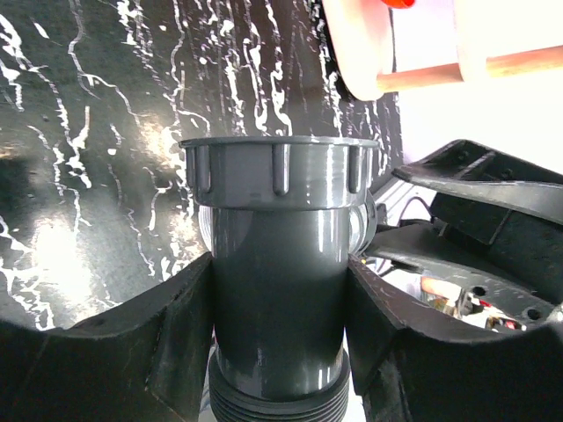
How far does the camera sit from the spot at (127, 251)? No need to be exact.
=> roughly 309 mm
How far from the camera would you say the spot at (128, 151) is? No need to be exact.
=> roughly 301 mm
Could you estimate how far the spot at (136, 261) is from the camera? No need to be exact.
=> roughly 317 mm
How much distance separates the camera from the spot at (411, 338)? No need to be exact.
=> roughly 66 mm
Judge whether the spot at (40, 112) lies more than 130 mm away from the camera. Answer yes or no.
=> yes
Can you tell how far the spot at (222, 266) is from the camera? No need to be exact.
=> roughly 115 mm
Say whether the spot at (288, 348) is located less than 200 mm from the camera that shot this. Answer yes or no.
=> yes
